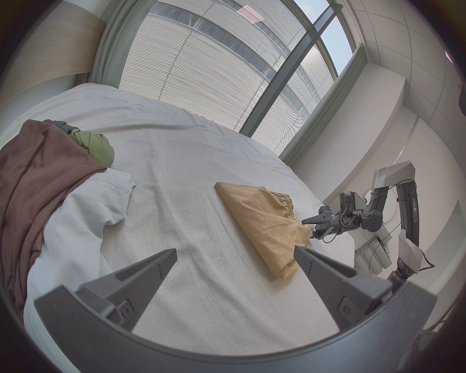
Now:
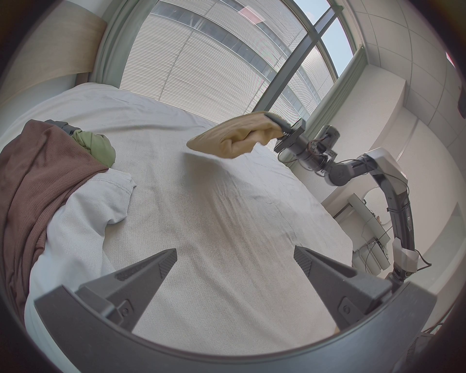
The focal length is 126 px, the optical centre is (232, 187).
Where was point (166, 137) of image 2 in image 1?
[165, 137]
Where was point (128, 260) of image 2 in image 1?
[127, 262]
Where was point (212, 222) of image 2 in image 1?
[213, 222]
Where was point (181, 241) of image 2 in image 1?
[181, 242]
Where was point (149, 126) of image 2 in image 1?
[148, 125]
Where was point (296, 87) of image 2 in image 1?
[296, 86]
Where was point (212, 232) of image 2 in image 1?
[214, 232]
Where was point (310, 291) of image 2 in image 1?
[314, 291]
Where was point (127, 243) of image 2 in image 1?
[126, 244]
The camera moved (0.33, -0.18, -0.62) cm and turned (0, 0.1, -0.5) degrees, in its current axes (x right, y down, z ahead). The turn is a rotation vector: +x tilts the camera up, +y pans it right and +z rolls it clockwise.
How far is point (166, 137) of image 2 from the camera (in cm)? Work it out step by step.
Same point in image 1: (165, 137)
Lens distortion: too large to triangulate
Depth by eye ≈ 39.6 cm
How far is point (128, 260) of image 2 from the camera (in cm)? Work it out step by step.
Same point in image 1: (127, 262)
Lens distortion: too large to triangulate
Depth by eye ≈ 12.4 cm
